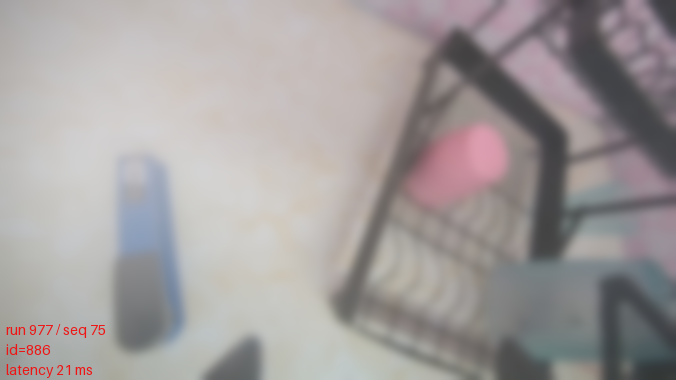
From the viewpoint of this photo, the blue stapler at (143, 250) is 0.204 m away.
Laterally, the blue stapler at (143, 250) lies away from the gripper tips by 0.173 m to the left.
